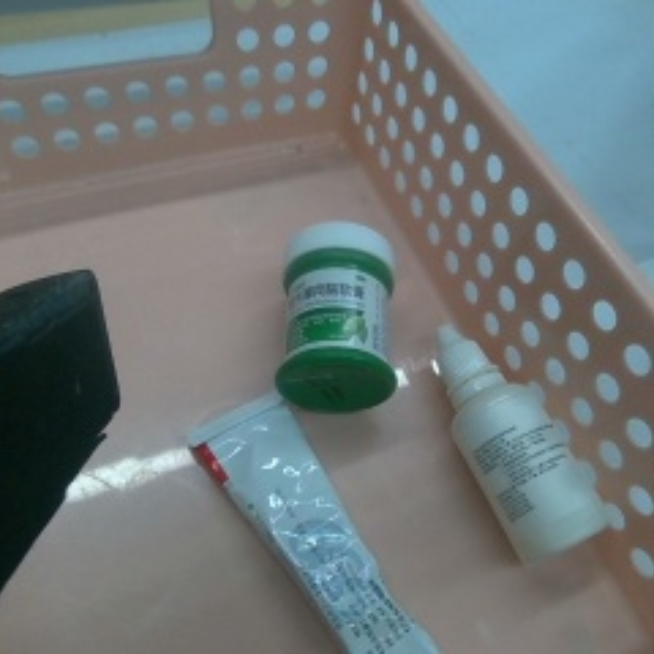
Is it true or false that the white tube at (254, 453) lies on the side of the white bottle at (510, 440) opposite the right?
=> true
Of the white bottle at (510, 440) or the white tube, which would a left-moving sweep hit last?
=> the white tube
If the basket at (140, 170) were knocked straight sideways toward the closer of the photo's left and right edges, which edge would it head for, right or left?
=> left
